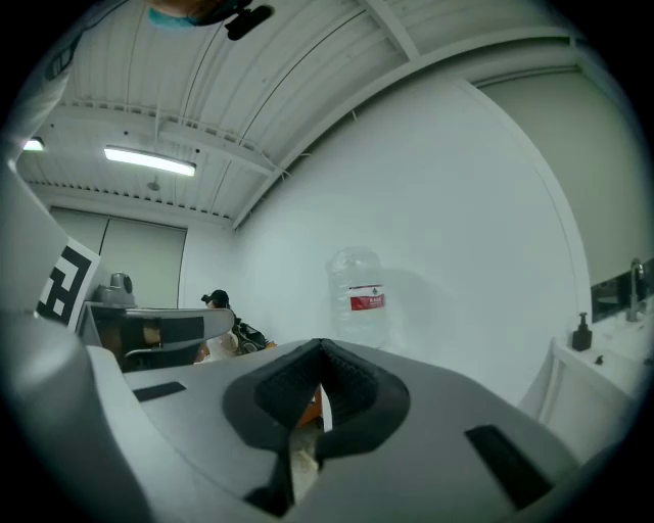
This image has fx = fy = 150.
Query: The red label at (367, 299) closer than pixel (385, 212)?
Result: Yes.
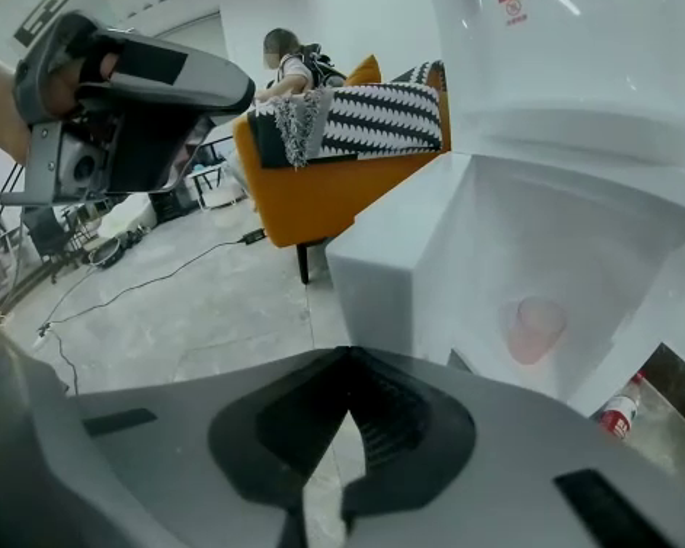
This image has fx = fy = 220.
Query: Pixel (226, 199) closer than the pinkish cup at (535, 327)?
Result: No.
